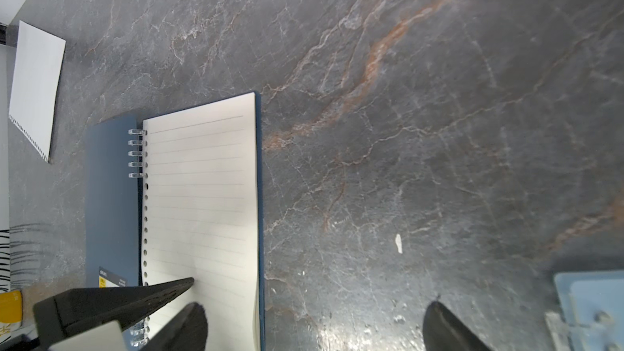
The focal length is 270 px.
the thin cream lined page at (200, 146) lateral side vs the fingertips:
Left
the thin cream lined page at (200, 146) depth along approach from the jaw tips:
13.4 cm
